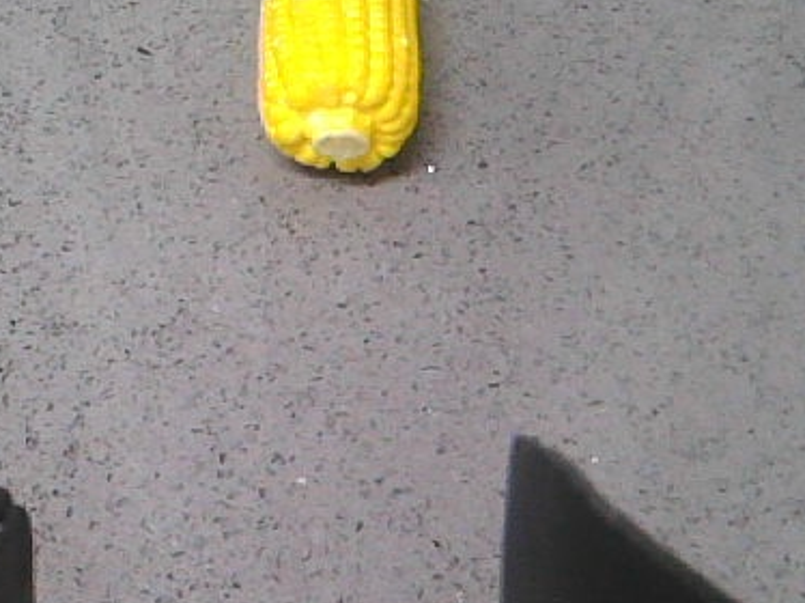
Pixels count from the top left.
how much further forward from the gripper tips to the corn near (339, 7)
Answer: 23.7 cm.
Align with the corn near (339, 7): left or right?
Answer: Right.
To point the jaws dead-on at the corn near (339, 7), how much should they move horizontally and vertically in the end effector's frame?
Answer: Right: 2.2 cm; up: 3.1 cm.
